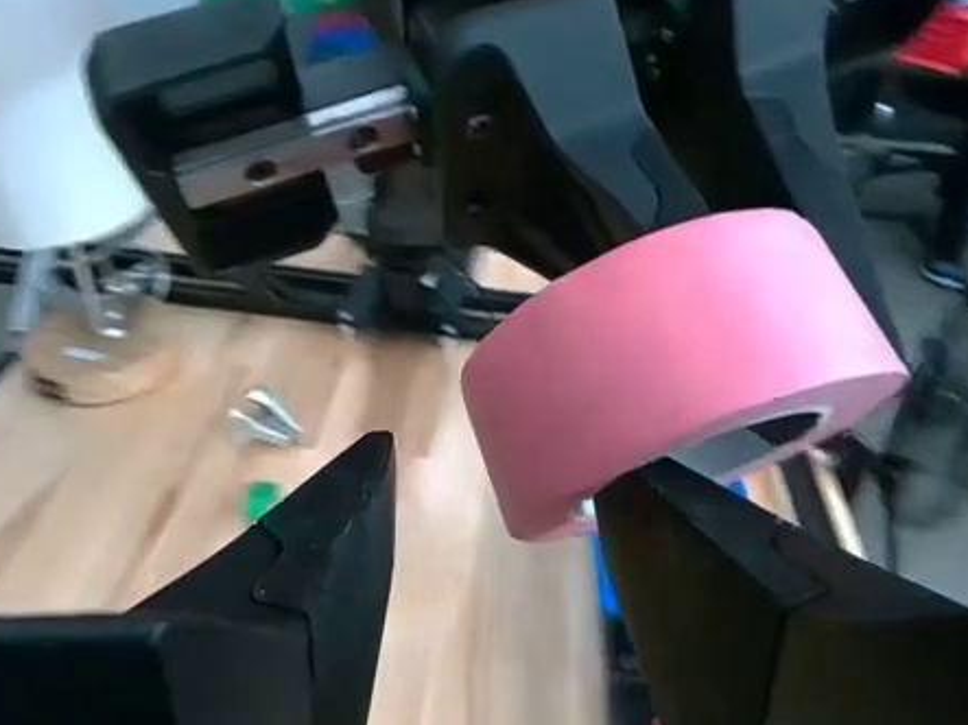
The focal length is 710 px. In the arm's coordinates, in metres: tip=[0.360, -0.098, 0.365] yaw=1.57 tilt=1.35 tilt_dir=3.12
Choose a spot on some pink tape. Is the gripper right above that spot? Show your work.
Pink tape: pixel (709, 335)
Spot straight below the gripper: (501, 455)
Offset right in the image ≈ 0.023 m
Offset up in the image ≈ -0.005 m, ignoring height (the point only appears above the landing spot because of the viewpoint)
Image right, in the arm's axes = (cos(yaw), sin(yaw)) = (cos(1.57), sin(1.57)) = (0.001, 1.000)
Image up, in the arm's axes = (-sin(yaw), cos(yaw)) = (-1.000, 0.001)
Move = offset right × image right + offset up × image up = 0.023 × (0.001, 1.000) + (-0.005) × (-1.000, 0.001) = (0.005, 0.023) m
Goal = tip + move = (0.360, -0.098) + (0.005, 0.023) = (0.365, -0.075) m
Length of the move = √(0.005² + 0.023²) = 0.024 m
Lined up (within 0.02 m)? 0.024 ≥ 0.02, so no
